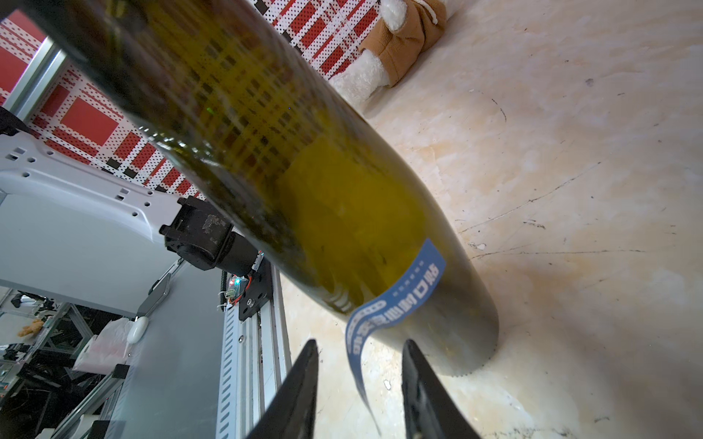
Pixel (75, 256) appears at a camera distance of 67.8 cm.
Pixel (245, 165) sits 7.4 cm from the camera.
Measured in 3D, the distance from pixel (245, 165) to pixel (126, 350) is 88.1 cm.
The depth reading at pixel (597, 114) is 22.2 cm.
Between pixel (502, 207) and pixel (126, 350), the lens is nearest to pixel (502, 207).
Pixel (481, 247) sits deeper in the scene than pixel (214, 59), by 16.3 cm.
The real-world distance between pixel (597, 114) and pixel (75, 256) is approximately 110.4 cm.
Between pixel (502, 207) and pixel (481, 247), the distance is 4.2 cm.
